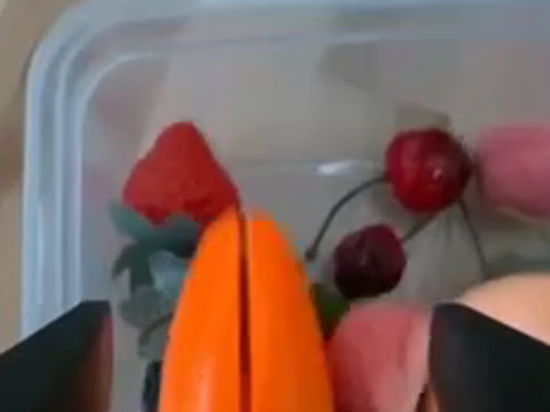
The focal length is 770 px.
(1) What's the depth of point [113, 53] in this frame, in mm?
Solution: Roughly 265 mm.
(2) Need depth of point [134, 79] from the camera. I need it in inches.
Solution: It's roughly 10.4 in from the lens.
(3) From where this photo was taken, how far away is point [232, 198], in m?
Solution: It's roughly 0.239 m from the lens.
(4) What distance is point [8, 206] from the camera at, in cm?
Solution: Point [8, 206] sits about 28.0 cm away.
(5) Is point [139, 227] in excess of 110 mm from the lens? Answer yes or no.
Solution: Yes
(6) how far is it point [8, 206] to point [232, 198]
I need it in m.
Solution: roughly 0.095 m
